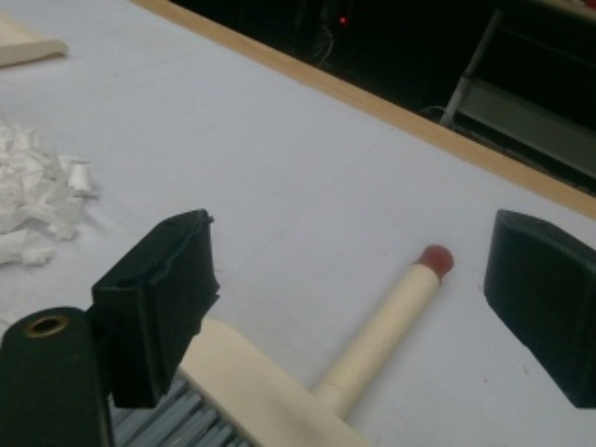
Prompt: Is the point at <218, 209> nearer to the camera than the point at <243, 332>, or the other way round?
Response: The nearer to the camera, of the point at <243, 332> and the point at <218, 209>, is the point at <243, 332>.

Prompt: Tell me the distance from the viewpoint to the point at <595, 90>. No need to be exact.
Response: The distance from the camera to the point at <595, 90> is 128 centimeters.

Prompt: How far does the red-tipped handle located at <380, 334> lie from the point of view of this shot? No need to be exact.
Response: The red-tipped handle located at <380, 334> has a depth from the camera of 22 centimeters.

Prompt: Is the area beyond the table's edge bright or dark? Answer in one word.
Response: Dark

Prompt: Which object lies further away from the lens, the point at <172, 110> or the point at <36, 146>?
Response: Depth comparison of the point at <172, 110> and the point at <36, 146>: the farther is the point at <172, 110>.

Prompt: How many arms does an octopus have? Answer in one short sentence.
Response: An octopus has eight arms.

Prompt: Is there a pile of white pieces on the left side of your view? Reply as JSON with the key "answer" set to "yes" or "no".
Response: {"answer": "yes"}

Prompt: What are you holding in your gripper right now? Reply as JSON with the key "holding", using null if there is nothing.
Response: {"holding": null}

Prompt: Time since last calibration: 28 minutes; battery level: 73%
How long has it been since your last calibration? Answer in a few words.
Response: 28 minutes

